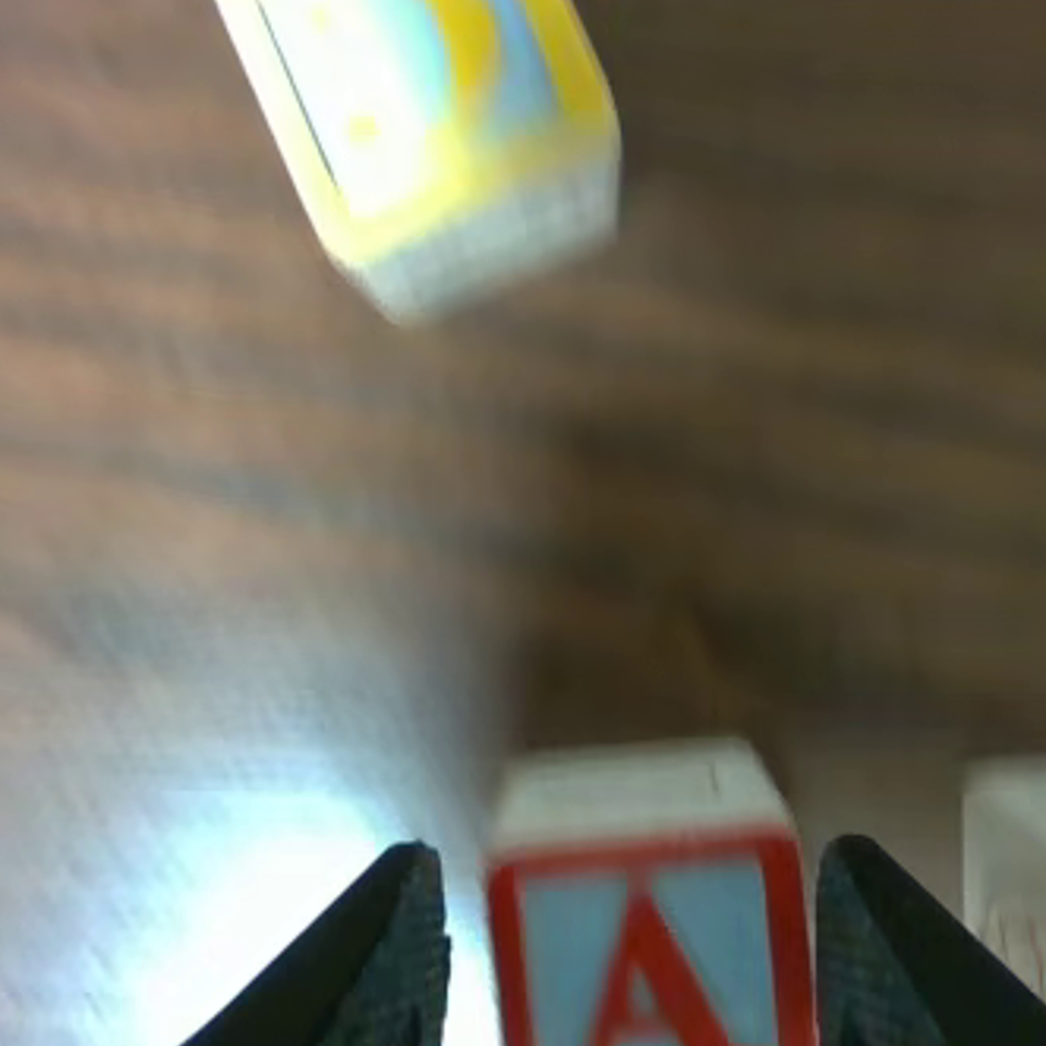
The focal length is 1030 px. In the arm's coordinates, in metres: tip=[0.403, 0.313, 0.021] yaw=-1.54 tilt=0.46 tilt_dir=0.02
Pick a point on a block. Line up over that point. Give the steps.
Block: at (644, 867)
Going straight down, the gripper lands at: (615, 921)
Offset right in the picture: about 0.003 m
Offset up in the picture: about 0.006 m
Picture right, in the arm's axes = (cos(yaw), sin(yaw)) = (cos(-1.54), sin(-1.54)) = (0.031, -1.000)
Picture up, in the arm's axes = (-sin(yaw), cos(yaw)) = (1.000, 0.031)
Move = offset right * picture right + offset up * picture up = 0.003 * (0.031, -1.000) + 0.006 * (1.000, 0.031) = (0.006, -0.003) m
Goal = tip + move = (0.403, 0.313) + (0.006, -0.003) = (0.409, 0.310) m
Length of the move = sqrt(0.006^2 + (-0.003)^2) = 0.007 m
Lined up to begin with (within 0.02 m)? 0.007 < 0.02, so yes
